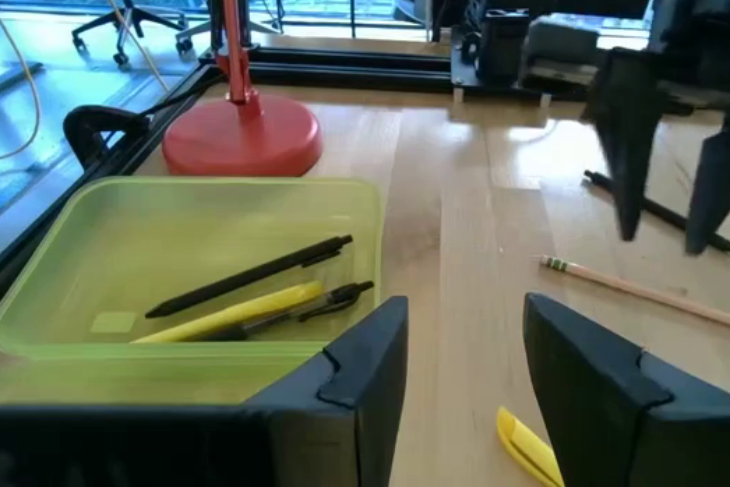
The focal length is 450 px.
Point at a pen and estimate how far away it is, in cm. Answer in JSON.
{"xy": [323, 250], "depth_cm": 34.2}
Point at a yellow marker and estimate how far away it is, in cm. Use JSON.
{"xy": [279, 300], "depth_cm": 29.6}
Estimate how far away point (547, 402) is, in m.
0.09
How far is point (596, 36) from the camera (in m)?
0.23
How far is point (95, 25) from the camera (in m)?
2.82
